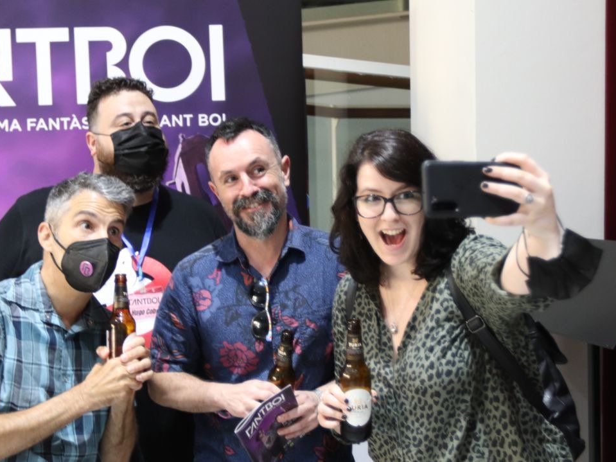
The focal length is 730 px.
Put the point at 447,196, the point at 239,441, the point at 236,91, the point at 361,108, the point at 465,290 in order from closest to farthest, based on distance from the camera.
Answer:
the point at 447,196, the point at 465,290, the point at 239,441, the point at 236,91, the point at 361,108

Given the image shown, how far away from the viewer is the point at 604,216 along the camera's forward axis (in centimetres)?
322

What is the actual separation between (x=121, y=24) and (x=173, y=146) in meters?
0.64

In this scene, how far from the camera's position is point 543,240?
56.7 inches

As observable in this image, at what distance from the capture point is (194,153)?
3.62m

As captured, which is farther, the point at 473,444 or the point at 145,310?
the point at 145,310

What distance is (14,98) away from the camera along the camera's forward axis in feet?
11.5

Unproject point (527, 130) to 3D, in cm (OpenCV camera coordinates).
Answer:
(95, -44, 317)

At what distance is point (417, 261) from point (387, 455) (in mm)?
568

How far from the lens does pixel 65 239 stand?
2296 millimetres

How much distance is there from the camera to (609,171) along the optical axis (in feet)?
10.3

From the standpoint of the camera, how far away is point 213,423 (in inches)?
95.9

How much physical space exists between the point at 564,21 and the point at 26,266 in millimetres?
2501

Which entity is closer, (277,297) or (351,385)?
(351,385)

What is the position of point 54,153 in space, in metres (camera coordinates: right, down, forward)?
(-1.23, -0.38, 3.53)

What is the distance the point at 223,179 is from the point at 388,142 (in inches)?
26.9

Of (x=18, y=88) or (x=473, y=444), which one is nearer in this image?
(x=473, y=444)

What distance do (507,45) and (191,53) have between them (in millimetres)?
1497

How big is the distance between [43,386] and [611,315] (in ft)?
6.27

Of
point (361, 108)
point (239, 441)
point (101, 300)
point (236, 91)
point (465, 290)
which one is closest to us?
point (465, 290)

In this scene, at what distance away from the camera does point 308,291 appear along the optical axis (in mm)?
2449

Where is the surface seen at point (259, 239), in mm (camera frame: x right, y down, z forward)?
(-160, 30, 2433)

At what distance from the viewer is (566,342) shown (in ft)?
10.8
